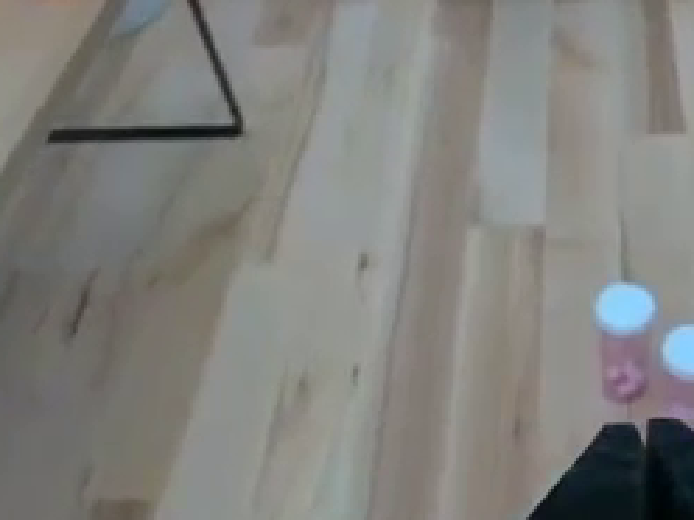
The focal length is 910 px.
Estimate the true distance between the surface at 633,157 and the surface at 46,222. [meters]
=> About 0.359 m apart.
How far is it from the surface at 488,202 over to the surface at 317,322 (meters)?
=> Roughly 0.126 m in a straight line.
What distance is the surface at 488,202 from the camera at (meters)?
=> The depth is 0.540 m.
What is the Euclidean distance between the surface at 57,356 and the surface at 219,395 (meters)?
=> approx 0.098 m
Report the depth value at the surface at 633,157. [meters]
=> 0.542 m.
